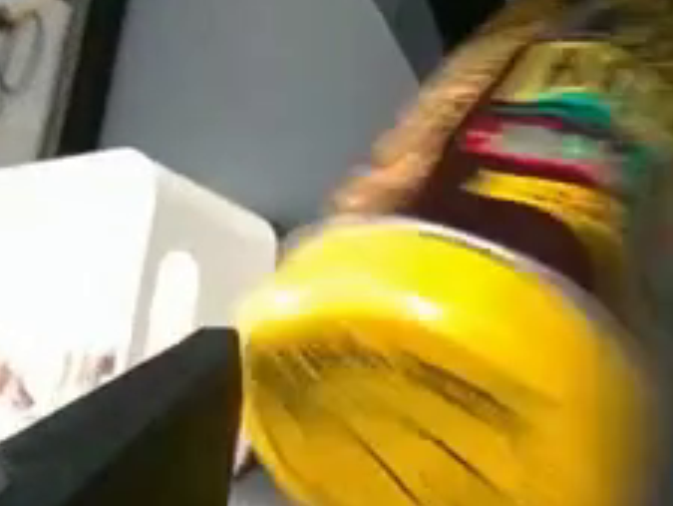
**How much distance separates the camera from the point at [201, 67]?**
Looks like 21 in.

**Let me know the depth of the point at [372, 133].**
It's roughly 17 in from the lens.

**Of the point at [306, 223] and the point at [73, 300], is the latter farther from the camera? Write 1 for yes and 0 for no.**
1

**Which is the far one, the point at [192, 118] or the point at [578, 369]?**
The point at [192, 118], it's more distant.

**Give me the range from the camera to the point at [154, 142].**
Looks like 22 in.

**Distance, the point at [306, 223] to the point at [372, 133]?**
Somewhere around 2 in.

